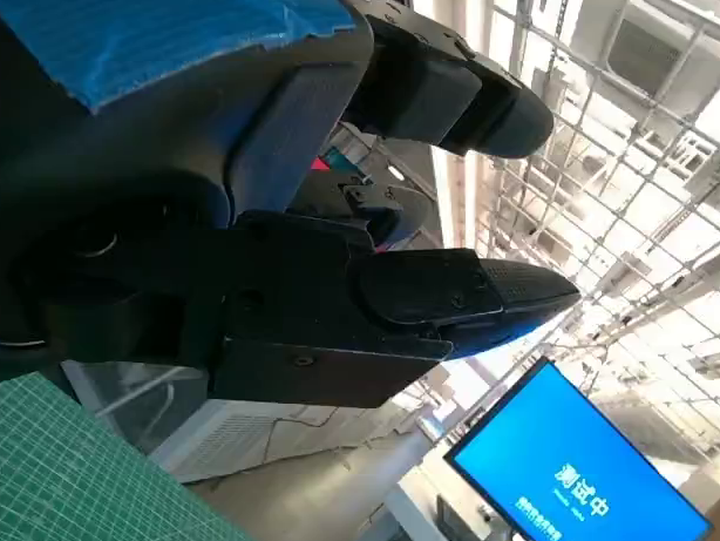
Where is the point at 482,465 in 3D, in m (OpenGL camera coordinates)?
(0.288, -0.458, -1.078)

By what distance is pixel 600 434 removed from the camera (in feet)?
3.49

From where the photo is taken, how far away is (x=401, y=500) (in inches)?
40.10

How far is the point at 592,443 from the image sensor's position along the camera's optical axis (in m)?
1.06

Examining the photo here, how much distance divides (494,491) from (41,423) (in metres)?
0.98

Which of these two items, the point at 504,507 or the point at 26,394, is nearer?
the point at 26,394

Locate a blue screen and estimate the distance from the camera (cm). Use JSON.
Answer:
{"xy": [570, 479], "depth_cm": 104.7}

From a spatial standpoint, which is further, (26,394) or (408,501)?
(408,501)

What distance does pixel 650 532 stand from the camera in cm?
100.8

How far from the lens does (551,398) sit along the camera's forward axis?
1095mm

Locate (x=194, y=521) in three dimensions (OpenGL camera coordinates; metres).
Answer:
(-0.151, -0.229, -0.414)

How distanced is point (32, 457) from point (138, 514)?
0.10 metres

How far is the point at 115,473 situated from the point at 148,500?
0.04 metres

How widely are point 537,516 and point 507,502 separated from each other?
71 millimetres

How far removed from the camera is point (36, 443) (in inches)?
13.02

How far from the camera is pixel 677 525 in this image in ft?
3.31

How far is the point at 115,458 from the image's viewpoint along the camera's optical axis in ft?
1.28
